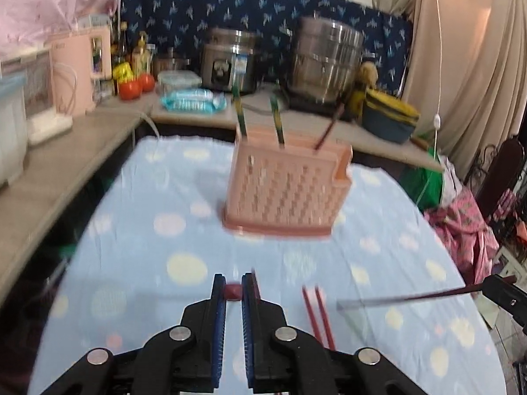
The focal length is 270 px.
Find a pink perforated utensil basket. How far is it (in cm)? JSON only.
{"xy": [292, 190], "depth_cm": 37.5}
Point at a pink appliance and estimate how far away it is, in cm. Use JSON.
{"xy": [80, 54], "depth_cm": 53.9}
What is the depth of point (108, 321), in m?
0.268
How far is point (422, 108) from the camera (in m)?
1.046
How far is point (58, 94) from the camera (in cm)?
56.4
